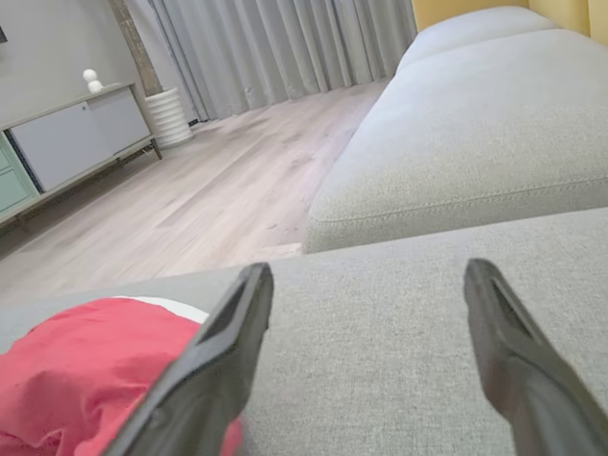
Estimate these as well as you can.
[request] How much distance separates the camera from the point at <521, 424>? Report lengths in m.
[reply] The z-distance from the camera to the point at <521, 424> is 0.072 m.
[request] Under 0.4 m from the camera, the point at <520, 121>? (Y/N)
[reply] N
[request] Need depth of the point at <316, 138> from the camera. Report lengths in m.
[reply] Relative to the camera, the point at <316, 138> sits at a depth of 2.477 m.
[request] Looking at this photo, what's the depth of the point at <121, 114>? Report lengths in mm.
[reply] In this image, the depth of the point at <121, 114> is roughly 2899 mm.
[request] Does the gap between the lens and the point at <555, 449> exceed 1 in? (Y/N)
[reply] Y
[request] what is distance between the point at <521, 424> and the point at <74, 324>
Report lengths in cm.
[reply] Between the point at <521, 424> and the point at <74, 324>, the distance is 30.6 cm.
